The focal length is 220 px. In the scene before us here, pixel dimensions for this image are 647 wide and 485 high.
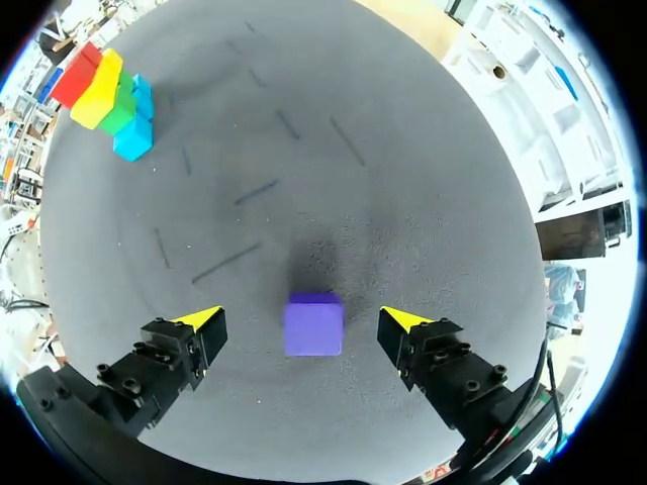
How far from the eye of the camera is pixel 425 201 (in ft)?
0.46

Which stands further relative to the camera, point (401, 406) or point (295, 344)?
point (401, 406)

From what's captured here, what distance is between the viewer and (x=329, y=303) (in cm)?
10.5

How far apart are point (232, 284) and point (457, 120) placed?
0.24m

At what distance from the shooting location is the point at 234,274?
0.14m

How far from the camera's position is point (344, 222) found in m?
0.14

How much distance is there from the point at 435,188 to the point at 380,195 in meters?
0.05

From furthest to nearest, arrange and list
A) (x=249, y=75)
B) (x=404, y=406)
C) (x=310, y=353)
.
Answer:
(x=249, y=75) > (x=404, y=406) > (x=310, y=353)

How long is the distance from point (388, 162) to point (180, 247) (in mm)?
166

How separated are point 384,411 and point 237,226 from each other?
0.620ft

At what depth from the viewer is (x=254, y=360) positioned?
0.13m

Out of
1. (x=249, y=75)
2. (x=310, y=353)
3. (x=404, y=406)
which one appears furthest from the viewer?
(x=249, y=75)

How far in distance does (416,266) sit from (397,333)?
6.8 centimetres

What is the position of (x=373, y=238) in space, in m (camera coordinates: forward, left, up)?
(0.138, -0.042, -0.002)

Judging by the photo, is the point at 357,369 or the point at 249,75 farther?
the point at 249,75

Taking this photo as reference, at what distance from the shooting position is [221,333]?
0.10m

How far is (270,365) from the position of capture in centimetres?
12.9

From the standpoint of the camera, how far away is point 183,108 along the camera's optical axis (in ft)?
0.49

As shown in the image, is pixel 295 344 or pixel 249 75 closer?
pixel 295 344

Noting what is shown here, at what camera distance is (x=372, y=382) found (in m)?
0.13

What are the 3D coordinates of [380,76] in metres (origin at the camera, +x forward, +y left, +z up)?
(0.152, -0.067, 0.150)

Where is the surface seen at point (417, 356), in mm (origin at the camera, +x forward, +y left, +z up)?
(64, -41, -46)

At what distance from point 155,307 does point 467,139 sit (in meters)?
0.31
